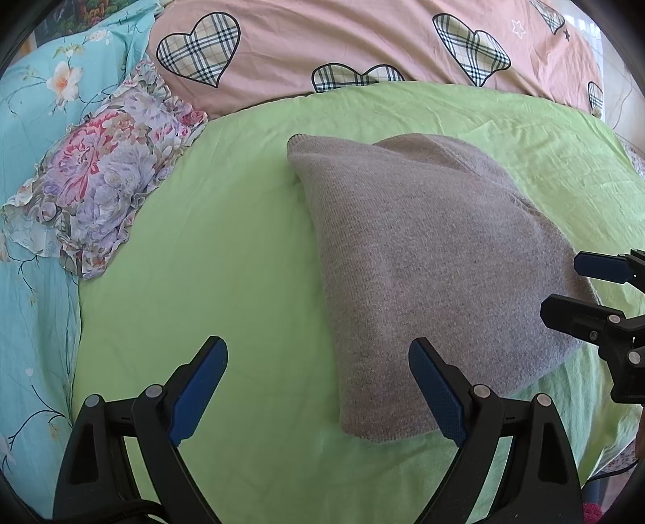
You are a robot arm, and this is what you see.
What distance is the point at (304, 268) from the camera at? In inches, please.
About 9.0 in.
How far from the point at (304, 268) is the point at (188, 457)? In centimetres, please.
About 20.3 cm.
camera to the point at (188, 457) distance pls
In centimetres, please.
About 14.2 cm.
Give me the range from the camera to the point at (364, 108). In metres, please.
About 0.381 m.
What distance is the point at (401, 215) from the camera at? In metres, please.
About 0.169 m.
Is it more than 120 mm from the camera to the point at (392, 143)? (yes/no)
Yes.
